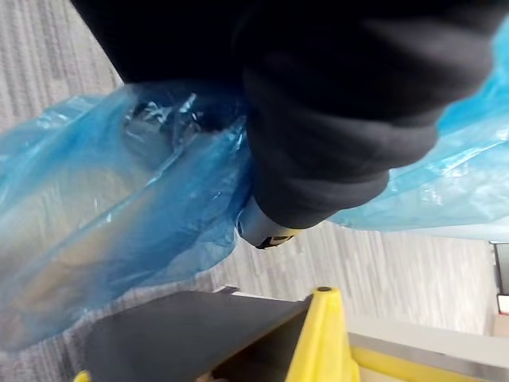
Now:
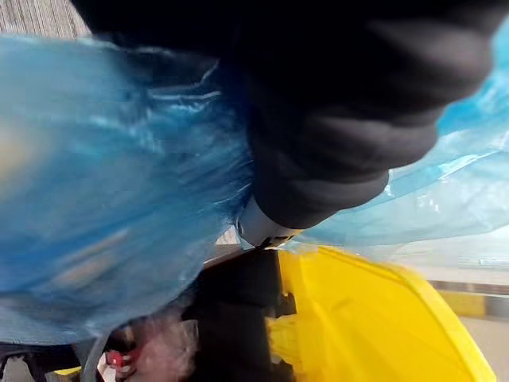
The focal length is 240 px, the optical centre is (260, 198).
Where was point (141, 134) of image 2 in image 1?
moved
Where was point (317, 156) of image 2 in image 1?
on the gripper
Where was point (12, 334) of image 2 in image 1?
out of view
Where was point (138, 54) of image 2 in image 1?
moved
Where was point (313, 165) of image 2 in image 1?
on the gripper
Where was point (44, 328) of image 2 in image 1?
out of view
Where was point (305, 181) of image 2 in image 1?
on the gripper
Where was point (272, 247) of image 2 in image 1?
on the gripper
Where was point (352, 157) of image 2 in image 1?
on the gripper
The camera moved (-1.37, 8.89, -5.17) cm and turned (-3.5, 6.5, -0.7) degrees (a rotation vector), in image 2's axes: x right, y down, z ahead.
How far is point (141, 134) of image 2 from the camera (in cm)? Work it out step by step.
Match in image 1: it moved, so can't triangulate
Estimated depth ≈ 8.4 cm
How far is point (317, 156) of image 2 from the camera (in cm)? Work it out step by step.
Match in image 1: it moves with the camera, so can't triangulate
Estimated depth ≈ 6.7 cm
